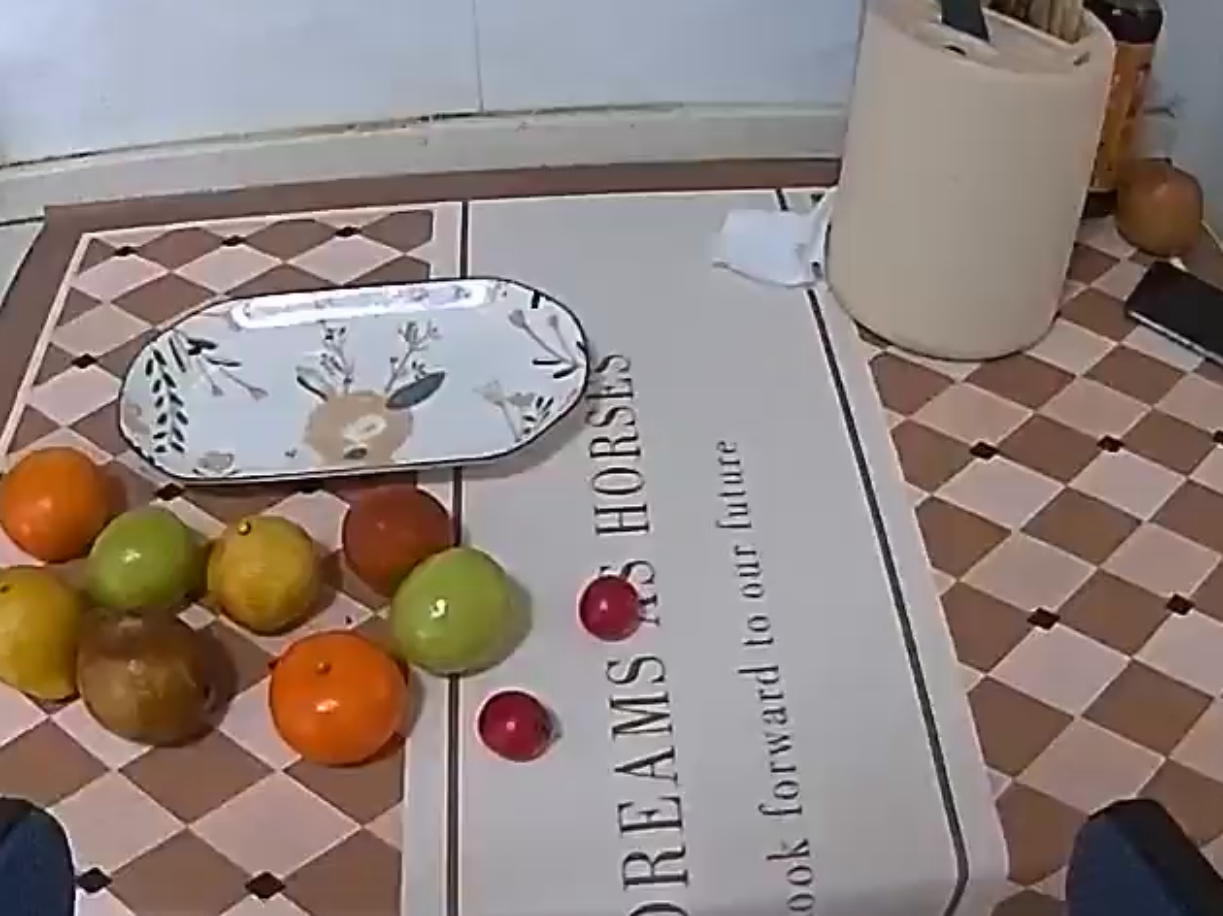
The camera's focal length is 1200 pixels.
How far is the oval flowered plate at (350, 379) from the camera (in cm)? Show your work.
Physical size ≈ 27.6 cm
Opposite edges: (118, 402), (590, 362)
Size in the image = sqrt((590 - 118)^2 + (402 - 362)^2) = 474 px
Depth = focal length * physical size / size in the image = 1200 * 27.6 / 474 = 69.9 cm
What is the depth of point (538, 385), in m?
0.682
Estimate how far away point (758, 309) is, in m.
0.743
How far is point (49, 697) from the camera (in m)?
0.552
